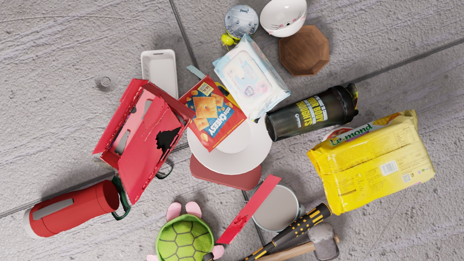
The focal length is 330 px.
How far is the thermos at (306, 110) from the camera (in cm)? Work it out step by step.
Opposite edges: (264, 122), (357, 99)
True span across the line of sight ≈ 22.7 cm
Span in pixels = √((357 − 264)² + (122 − 99)²) = 96 px
Distance = focal length × true span / span in pixels = 330 × 22.7 / 96 = 78.0 cm
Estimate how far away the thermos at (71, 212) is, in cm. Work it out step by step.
Opposite edges: (24, 227), (117, 192)
True span across the line of sight ≈ 23.2 cm
Span in pixels = √((117 − 24)² + (227 − 192)²) = 99 px
Distance = focal length × true span / span in pixels = 330 × 23.2 / 99 = 77.3 cm
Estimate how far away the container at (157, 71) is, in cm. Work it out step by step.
Opposite edges: (172, 49), (173, 97)
True span across the line of sight ≈ 11.5 cm
Span in pixels = √((173 − 172)² + (97 − 49)²) = 48 px
Distance = focal length × true span / span in pixels = 330 × 11.5 / 48 = 79.1 cm
